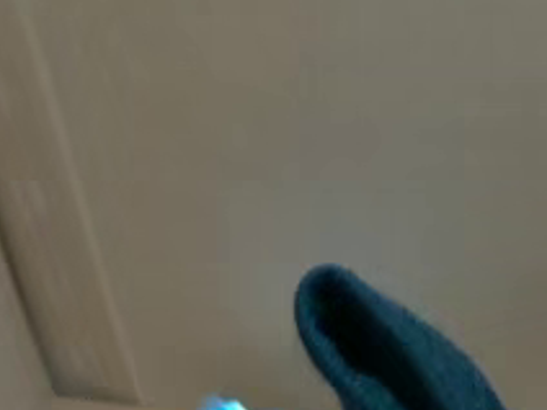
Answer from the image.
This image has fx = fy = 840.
In the comparison between the spot at pixel (x=447, y=181) and the spot at pixel (x=512, y=24), the closer to the camera is the spot at pixel (x=512, y=24).
Of the spot at pixel (x=254, y=362) and the spot at pixel (x=308, y=220), nearest the camera position is the spot at pixel (x=308, y=220).
The depth of the spot at pixel (x=473, y=52) is 65.8 cm.
The spot at pixel (x=476, y=104) has a depth from the camera of 68.3 cm.
The distance between the lens and the spot at pixel (x=292, y=400) is 95.0 cm.
